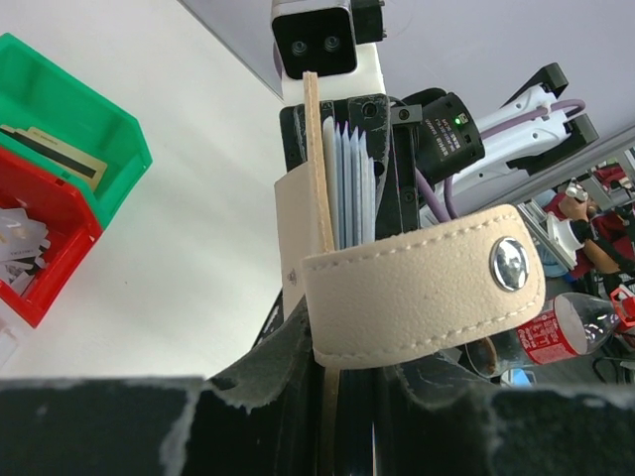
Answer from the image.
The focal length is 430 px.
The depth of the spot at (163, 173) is 23.6 inches.
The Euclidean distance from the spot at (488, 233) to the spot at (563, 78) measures 16.9 inches.
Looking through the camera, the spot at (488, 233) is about 3.4 inches away.
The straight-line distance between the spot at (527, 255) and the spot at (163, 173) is 22.8 inches.
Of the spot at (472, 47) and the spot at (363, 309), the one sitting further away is the spot at (472, 47).
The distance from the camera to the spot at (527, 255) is 3.4 inches.
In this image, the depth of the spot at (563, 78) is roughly 16.5 inches.
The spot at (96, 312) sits 18.7 inches from the camera.
